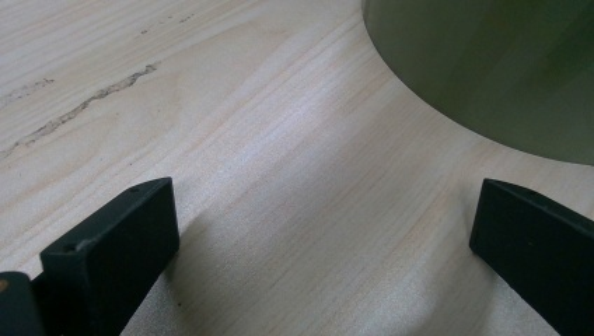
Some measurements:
Q1. does the spot at pixel (308, 112) exceed 17 cm in distance from the camera
A1. no

Q2. does the spot at pixel (425, 77) exceed 20 cm in distance from the camera
A2. no

Q3. does the spot at pixel (0, 165) exceed 5 cm in distance from the camera
A3. yes

